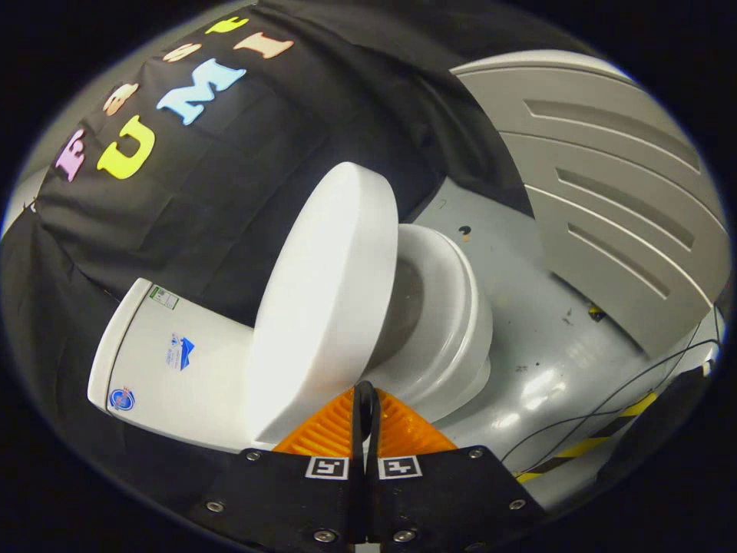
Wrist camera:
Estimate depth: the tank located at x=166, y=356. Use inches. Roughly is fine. It's roughly 13 in from the lens.
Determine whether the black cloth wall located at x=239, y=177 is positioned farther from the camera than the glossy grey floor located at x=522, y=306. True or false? True.
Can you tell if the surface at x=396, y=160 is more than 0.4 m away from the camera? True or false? True.
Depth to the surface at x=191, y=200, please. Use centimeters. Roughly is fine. Maybe 80 cm.
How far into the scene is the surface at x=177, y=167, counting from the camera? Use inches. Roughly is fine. The camera is 28 in from the surface at x=177, y=167.
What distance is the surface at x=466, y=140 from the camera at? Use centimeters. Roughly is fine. About 79 cm.
